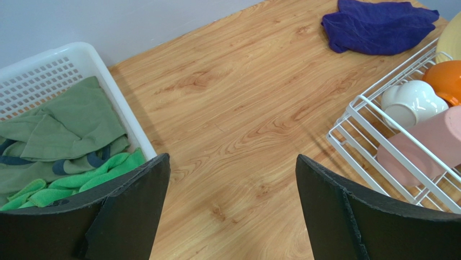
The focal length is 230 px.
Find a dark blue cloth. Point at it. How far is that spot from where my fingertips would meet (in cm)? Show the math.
Where the fingertips would meet: at (232, 161), depth ≈ 14.9 cm
Dark blue cloth: at (381, 28), depth ≈ 58.9 cm
Forward = object depth - fingertip depth = 58.9 - 14.9 = 44.0 cm
Right of the fingertips ≈ 37.7 cm
Down from the fingertips ≈ -28.3 cm
Straight-line distance = √(forward² + right² + down²) = √(44.0² + 37.7² + (-28.3)²) = 64.5 cm
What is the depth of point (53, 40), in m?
0.43
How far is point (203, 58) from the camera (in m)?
0.56
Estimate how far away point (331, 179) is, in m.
0.10
